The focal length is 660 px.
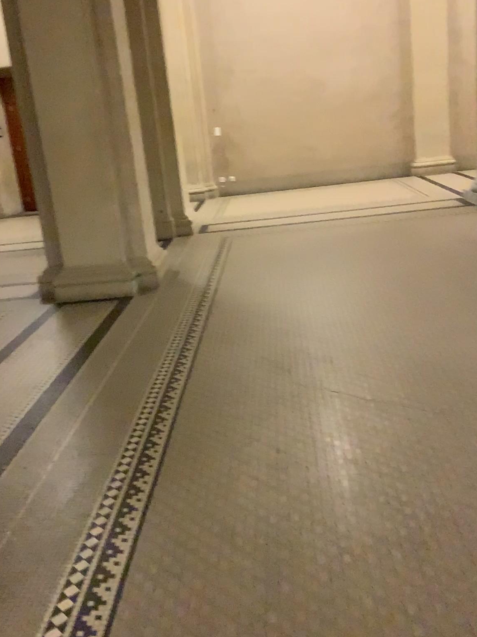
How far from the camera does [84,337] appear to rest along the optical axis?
4581mm

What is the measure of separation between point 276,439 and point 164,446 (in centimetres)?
50

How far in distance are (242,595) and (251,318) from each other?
270cm

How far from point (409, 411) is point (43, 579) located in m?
1.72

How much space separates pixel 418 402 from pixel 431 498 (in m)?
0.79

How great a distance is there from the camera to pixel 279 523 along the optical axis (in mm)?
2351

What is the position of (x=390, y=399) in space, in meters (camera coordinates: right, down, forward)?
(0.73, 0.39, 3.20)

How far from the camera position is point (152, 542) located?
2.33 meters

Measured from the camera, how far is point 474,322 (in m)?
4.11

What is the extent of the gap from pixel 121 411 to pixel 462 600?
1935mm

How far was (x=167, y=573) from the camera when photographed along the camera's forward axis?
7.10 feet

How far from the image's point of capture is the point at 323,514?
2375mm

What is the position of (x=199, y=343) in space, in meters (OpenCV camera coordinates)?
(-0.25, 0.16, 4.24)

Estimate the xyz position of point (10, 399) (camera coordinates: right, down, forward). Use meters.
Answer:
(-1.27, 0.45, 3.66)

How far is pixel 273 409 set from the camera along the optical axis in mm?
3241

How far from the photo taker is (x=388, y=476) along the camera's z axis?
2.56m

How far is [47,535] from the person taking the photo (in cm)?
241
